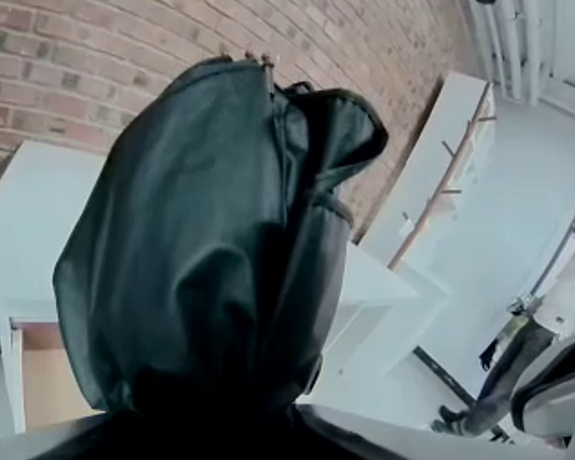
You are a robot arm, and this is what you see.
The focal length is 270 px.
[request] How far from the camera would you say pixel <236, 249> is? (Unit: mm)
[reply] Approx. 82 mm
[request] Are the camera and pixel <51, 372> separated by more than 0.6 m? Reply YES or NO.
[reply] NO
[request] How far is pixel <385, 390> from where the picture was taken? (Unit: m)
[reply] Approx. 1.642 m
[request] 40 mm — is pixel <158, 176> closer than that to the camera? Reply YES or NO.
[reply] NO
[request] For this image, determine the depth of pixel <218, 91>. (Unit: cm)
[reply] Approx. 8.9 cm
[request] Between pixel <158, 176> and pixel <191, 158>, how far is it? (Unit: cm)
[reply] Approx. 1.2 cm
